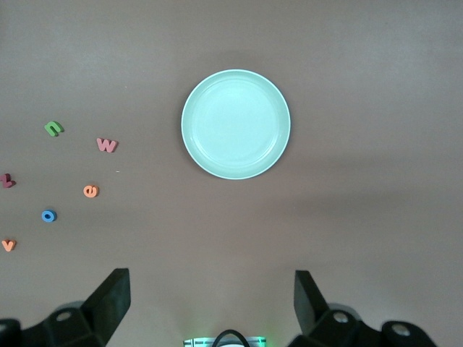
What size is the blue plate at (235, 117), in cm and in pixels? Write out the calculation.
True span: about 19.8 cm
Edge pixels: (235, 69), (235, 178)
Apparent span = 178 - 69 = 109 px
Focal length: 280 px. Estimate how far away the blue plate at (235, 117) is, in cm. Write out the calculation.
Depth = focal length * true span / apparent span = 280 * 19.8 / 109 = 50.9 cm
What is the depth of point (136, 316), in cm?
64.5
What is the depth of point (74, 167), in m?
0.549
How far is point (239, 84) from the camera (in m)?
0.504
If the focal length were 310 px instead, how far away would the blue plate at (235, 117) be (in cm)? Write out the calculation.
Depth = focal length * true span / apparent span = 310 * 19.8 / 109 = 56.3 cm
